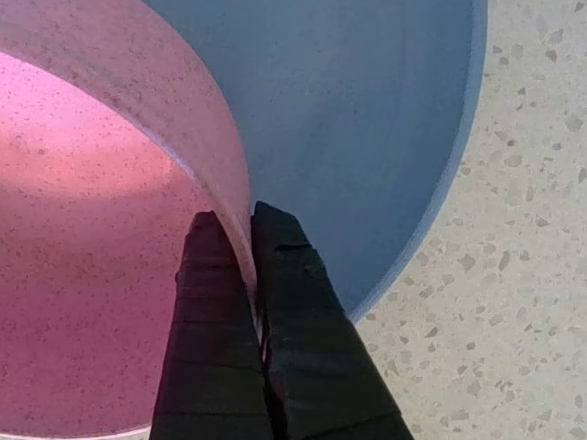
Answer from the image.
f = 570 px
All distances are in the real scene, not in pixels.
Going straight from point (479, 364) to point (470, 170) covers 2.2 inches.
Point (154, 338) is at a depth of 6.5 inches.
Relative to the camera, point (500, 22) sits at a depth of 6.4 inches.
